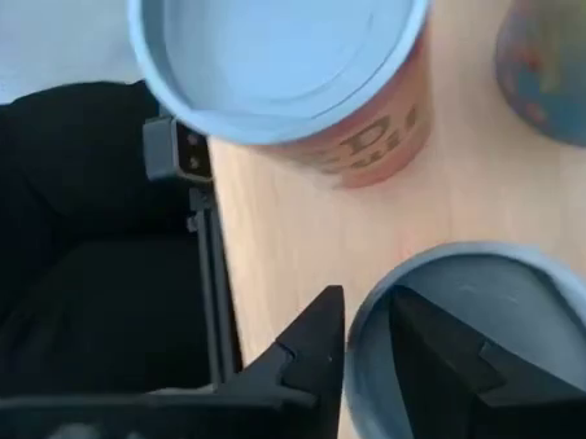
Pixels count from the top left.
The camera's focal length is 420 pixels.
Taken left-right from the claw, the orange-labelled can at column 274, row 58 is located 2.2 cm to the left.
